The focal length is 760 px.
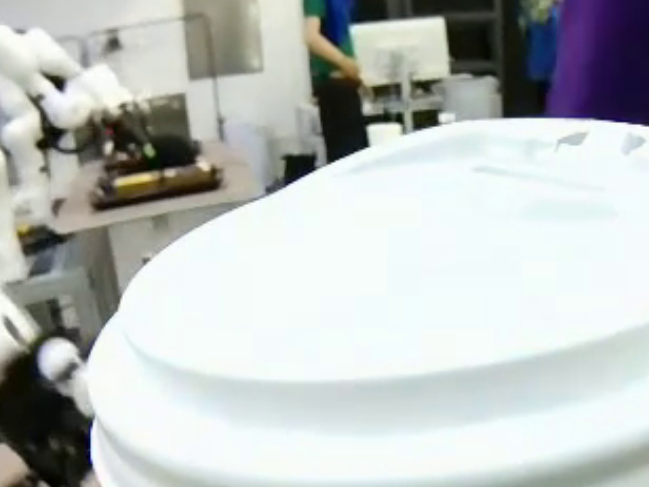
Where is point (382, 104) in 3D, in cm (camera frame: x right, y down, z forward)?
(37.6, -95.3, 518.5)

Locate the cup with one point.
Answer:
[456,458]

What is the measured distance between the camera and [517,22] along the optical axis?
21.835ft

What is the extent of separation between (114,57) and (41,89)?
3.997 meters

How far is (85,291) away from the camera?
2192 millimetres

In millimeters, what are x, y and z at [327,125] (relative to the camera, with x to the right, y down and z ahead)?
(8, -697, 4509)

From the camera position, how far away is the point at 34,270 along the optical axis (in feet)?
7.168

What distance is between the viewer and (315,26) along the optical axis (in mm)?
4209

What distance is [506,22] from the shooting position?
6.653m

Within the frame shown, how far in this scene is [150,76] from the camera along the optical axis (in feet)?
20.056

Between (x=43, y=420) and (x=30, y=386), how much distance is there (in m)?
0.027

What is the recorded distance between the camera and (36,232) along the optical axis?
100.18 inches

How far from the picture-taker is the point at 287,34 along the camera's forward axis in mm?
6290

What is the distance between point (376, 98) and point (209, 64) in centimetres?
170.6
